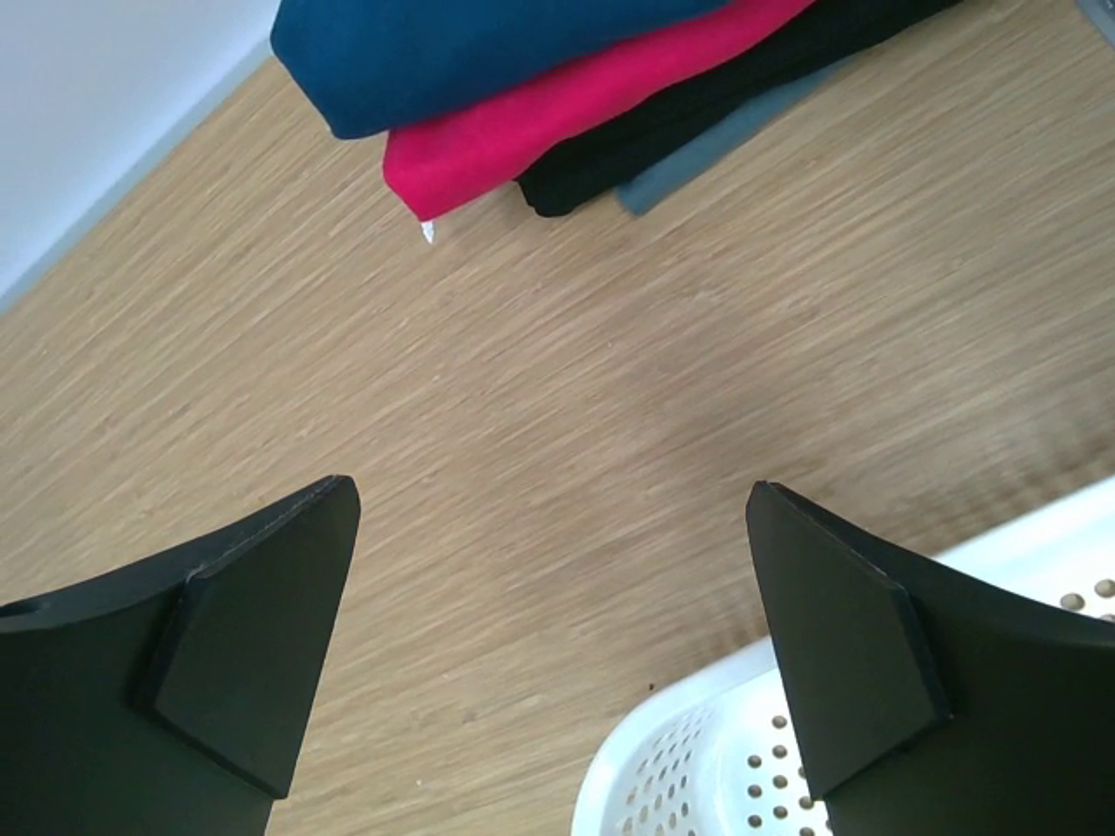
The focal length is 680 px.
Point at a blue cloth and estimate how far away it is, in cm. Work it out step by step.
Position in the image: (699, 155)
Edges: (624, 205), (834, 64)
Apparent span = √((834 − 624)² + (205 − 64)²) = 253 px
Physical span ≈ 11.2 cm
Distance from the camera = focal length × physical span ÷ apparent span = 680 × 11.2 ÷ 253 = 30.1 cm
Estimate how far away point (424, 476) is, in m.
0.382
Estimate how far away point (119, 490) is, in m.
0.496
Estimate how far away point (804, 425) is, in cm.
29.8
